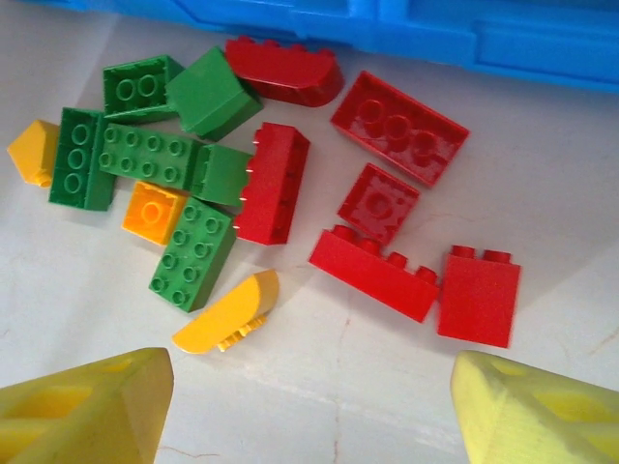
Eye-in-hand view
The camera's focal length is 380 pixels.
Pulling the green lego at (196, 251) toward the side edge of the photo it's farthest from: left or right?
[A] left
[B] right
=> B
Which side of the photo is the green brick at (133, 86) on, left or right?
[A] left
[B] right
=> A
